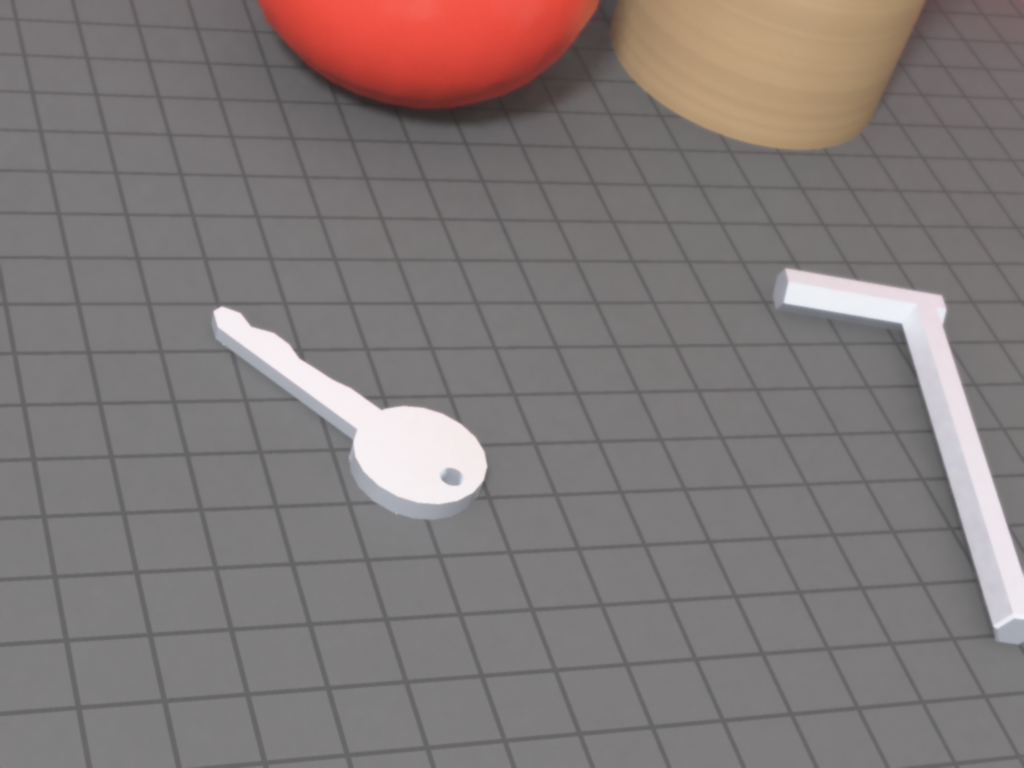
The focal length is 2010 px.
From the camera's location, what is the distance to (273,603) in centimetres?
28.9

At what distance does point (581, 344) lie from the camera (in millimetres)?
350

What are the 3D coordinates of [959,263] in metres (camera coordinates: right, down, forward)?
(0.089, -0.024, 0.400)

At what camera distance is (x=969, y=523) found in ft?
1.097

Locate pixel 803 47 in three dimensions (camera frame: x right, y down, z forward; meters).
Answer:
(0.058, -0.067, 0.397)

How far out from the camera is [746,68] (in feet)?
1.318

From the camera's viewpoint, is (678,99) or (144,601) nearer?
(144,601)

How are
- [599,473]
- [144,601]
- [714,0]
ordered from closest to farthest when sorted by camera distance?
[144,601] < [599,473] < [714,0]

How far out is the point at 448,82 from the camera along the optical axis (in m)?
0.364

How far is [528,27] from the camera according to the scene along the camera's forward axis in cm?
36.0

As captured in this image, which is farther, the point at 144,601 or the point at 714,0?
the point at 714,0

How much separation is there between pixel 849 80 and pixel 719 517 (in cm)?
12.1

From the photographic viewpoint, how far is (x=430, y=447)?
0.316 metres

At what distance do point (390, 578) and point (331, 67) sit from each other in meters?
0.113

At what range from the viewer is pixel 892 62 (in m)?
0.415

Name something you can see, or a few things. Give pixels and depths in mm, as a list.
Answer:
- hex key (943,418): 352 mm

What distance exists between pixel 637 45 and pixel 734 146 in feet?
0.097

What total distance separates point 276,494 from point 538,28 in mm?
107
